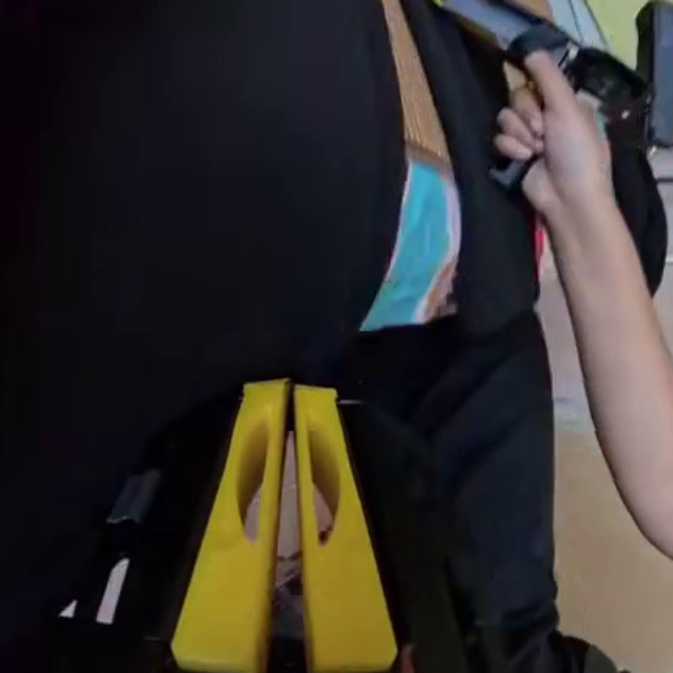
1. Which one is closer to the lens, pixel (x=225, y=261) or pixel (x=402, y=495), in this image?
pixel (x=402, y=495)
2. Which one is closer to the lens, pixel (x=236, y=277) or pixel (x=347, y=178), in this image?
pixel (x=236, y=277)
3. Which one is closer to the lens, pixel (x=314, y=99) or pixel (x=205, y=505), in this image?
pixel (x=205, y=505)
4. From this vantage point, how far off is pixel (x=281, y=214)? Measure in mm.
132
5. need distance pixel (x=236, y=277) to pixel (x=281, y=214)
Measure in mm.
25
